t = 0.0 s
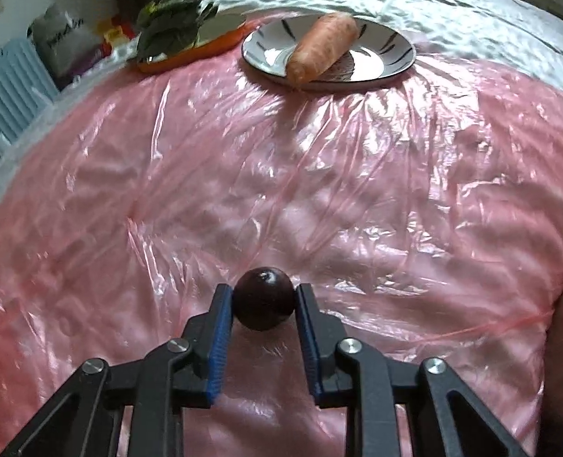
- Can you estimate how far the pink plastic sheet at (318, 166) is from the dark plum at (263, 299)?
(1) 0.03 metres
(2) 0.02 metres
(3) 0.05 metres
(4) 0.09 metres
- 4
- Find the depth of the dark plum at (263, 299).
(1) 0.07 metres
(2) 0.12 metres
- 2
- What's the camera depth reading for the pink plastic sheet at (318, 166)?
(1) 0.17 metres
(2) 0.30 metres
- 1
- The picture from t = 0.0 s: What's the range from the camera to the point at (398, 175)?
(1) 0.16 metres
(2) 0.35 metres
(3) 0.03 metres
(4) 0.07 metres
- 1
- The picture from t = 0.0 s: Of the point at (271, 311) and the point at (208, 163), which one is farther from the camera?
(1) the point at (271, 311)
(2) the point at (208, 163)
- 2
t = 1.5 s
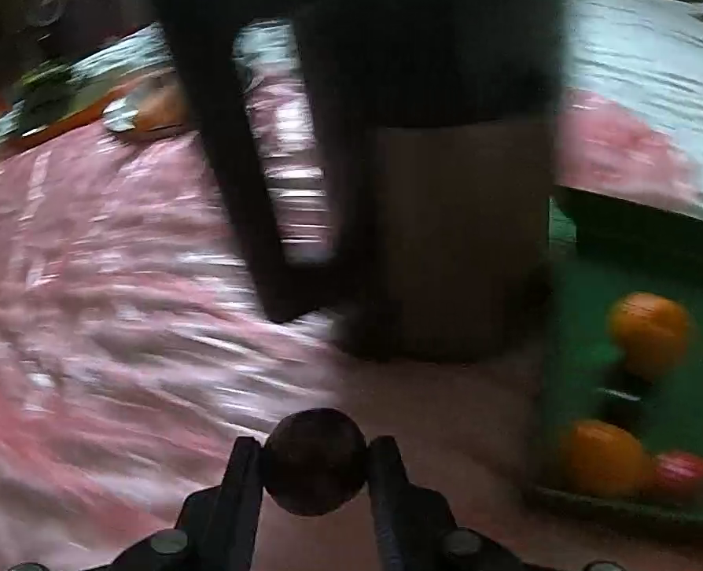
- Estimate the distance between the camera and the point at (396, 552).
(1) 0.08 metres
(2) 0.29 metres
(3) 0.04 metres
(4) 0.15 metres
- 1
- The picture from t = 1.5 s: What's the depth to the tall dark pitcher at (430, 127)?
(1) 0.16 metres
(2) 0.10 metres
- 1
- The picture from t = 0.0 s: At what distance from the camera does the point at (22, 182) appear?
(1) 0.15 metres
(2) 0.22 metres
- 2
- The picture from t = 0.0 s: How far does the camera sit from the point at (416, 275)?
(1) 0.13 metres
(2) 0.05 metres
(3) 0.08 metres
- 1
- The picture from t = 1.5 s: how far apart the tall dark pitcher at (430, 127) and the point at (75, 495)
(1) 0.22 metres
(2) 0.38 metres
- 1
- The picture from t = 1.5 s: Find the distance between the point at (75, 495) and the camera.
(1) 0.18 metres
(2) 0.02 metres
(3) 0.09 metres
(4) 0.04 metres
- 1
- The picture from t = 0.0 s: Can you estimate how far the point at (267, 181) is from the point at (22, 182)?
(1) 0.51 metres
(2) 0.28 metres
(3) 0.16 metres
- 2
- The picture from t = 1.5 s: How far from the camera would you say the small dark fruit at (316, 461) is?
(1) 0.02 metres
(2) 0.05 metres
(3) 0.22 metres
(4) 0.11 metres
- 4
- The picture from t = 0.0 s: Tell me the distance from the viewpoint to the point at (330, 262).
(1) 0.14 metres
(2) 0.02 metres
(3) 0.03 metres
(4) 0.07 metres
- 1
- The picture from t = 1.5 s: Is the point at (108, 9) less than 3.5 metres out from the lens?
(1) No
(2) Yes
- 2
